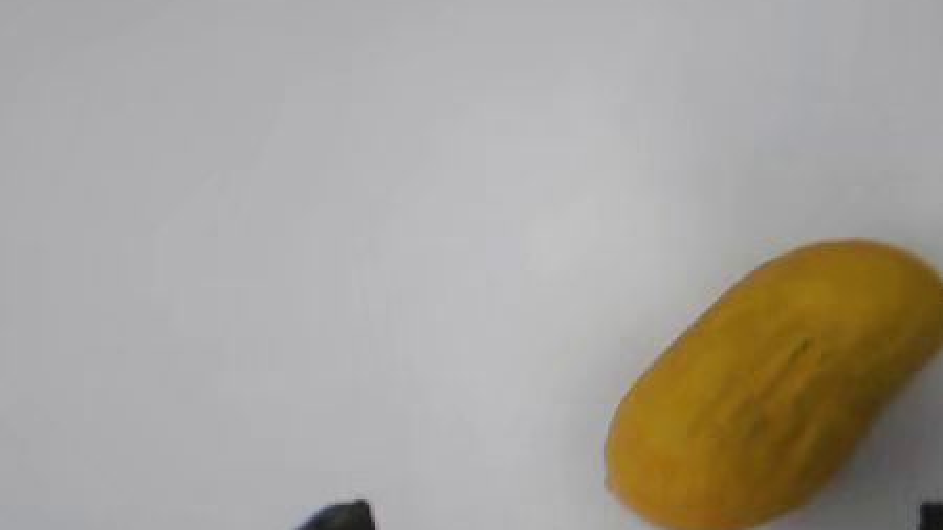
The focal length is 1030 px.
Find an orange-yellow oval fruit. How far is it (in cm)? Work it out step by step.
Pixel: (782, 384)
Edge pixels: (644, 518), (909, 253)
Apparent size = √((909 − 644)² + (518 − 253)²) = 375 px
Real size ≈ 10.6 cm
Distance = focal length × real size ÷ apparent size = 1030 × 10.6 ÷ 375 = 29.1 cm
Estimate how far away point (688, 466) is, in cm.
28.7
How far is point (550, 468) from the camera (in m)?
0.34
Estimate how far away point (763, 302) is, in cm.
28.9
